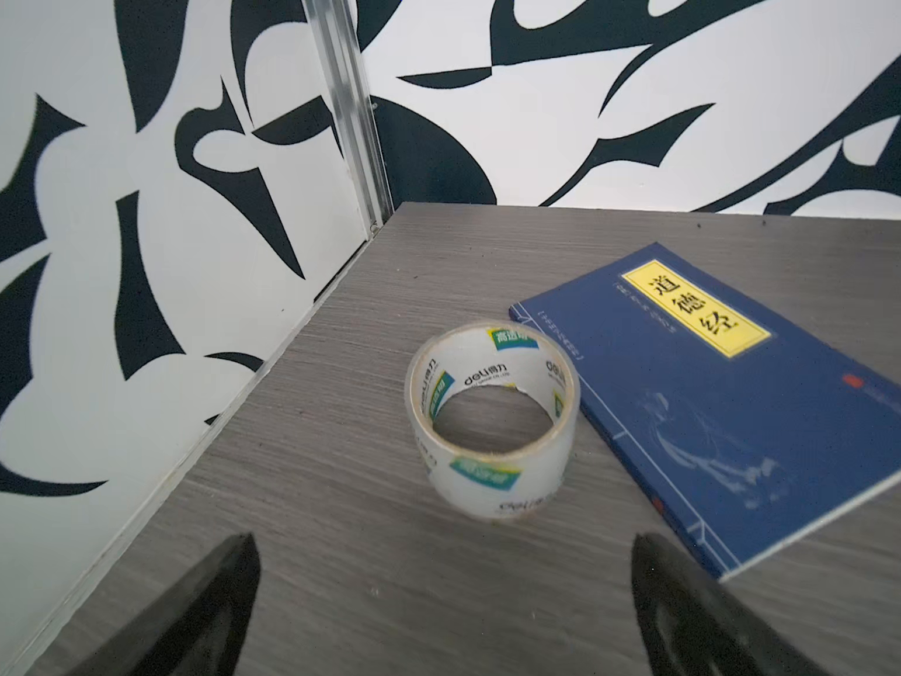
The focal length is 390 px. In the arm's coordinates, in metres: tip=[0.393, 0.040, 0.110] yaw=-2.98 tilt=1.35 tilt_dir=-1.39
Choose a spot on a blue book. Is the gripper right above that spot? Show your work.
Blue book: pixel (715, 395)
Spot straight below the gripper: (466, 674)
Error right in the picture ≈ 0.144 m
Error up in the picture ≈ 0.102 m
Picture right, in the arm's axes = (cos(yaw), sin(yaw)) = (cos(-2.98), sin(-2.98)) = (-0.987, -0.161)
Picture up, in the arm's axes = (-sin(yaw), cos(yaw)) = (0.161, -0.987)
Move = error right × picture right + error up × picture up = 0.144 × (-0.987, -0.161) + 0.102 × (0.161, -0.987) = (-0.126, -0.124) m
New position = tip + move = (0.393, 0.040) + (-0.126, -0.124) = (0.267, -0.084) m
Distance to move = √((-0.126)² + (-0.124)²) = 0.177 m
Lined up (within 0.02 m)? 0.177 ≥ 0.02, so no
